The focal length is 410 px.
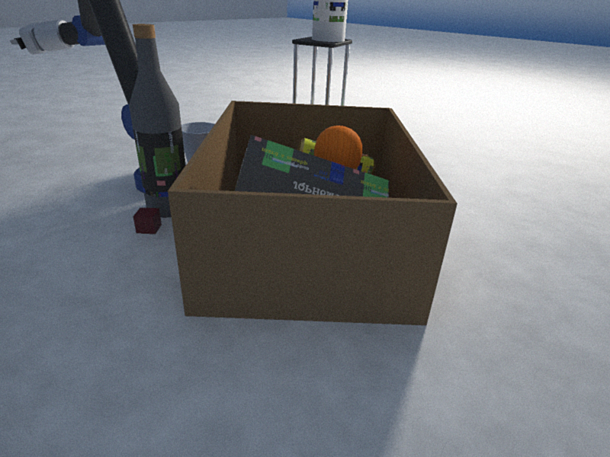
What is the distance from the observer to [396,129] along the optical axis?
702 millimetres

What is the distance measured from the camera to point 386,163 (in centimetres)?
76.7

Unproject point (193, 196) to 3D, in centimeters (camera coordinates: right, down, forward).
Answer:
(-11.6, -3.3, 43.0)

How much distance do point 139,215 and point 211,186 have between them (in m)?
0.149

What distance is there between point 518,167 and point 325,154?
66.2cm

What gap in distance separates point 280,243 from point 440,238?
17.5 centimetres

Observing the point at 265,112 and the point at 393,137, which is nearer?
the point at 393,137

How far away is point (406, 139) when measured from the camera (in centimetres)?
63.1

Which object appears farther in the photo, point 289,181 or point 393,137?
point 393,137

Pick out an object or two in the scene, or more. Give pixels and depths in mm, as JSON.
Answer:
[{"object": "cube", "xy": [147, 220], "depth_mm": 662}, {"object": "bottle", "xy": [155, 124], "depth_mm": 642}]

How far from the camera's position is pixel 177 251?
0.464m

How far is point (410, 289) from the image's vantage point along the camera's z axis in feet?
1.597

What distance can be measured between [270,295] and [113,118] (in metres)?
0.989

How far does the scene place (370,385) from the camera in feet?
1.421

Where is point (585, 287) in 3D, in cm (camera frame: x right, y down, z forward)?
(40.4, 8.5, 59.8)

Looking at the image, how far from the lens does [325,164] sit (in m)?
0.560

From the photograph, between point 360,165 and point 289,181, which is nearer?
point 289,181

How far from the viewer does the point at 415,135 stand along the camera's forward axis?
1.207 m
